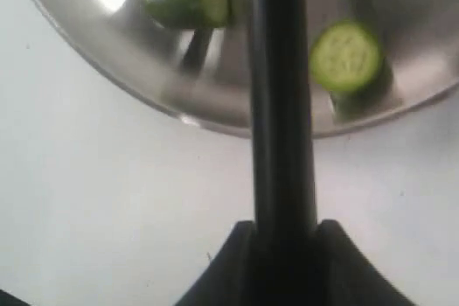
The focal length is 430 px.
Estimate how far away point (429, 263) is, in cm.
19.1
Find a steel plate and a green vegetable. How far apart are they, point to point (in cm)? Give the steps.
Steel plate: pixel (446, 15), depth ≈ 15.8 cm
Green vegetable: pixel (346, 54), depth ≈ 15.7 cm
Offset in the image plane ≈ 3.9 cm
Depth offset = 15.8 - 15.7 = 0.1 cm
Total distance = √(offset in the image plane² + depth offset²) = √(3.9² + 0.1²) = 3.9 cm
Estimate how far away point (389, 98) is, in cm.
17.0
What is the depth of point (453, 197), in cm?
18.0
